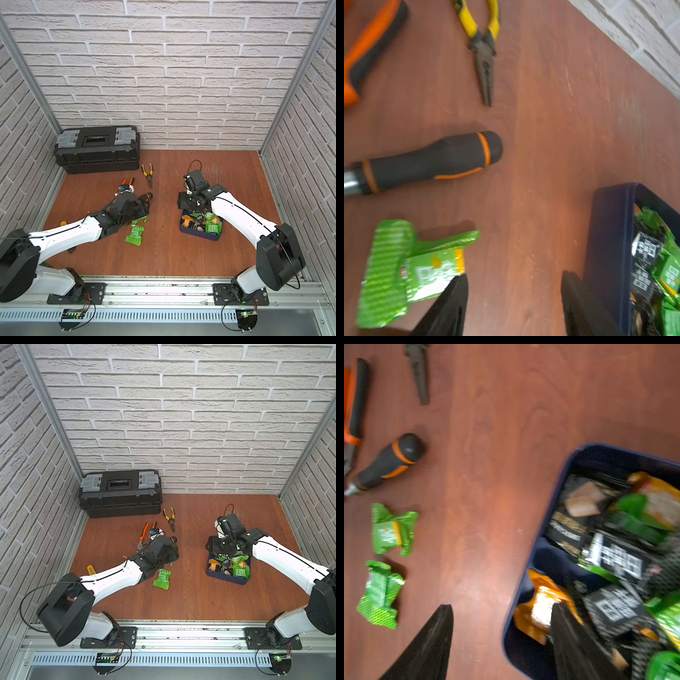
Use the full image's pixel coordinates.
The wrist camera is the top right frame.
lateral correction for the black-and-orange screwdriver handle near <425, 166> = left
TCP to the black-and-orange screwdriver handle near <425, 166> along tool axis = 3 in
